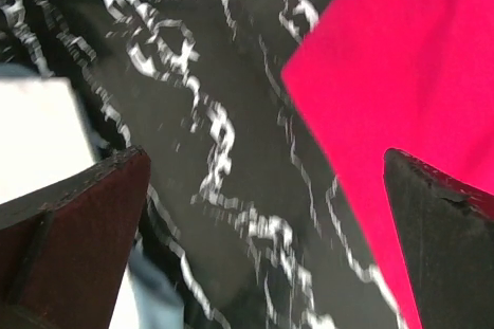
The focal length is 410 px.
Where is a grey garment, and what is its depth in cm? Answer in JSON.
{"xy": [158, 300], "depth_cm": 30.0}
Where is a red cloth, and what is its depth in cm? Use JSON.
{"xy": [456, 54], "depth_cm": 18.1}
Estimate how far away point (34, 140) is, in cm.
29.3
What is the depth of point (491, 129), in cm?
18.0
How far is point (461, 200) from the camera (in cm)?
9.6
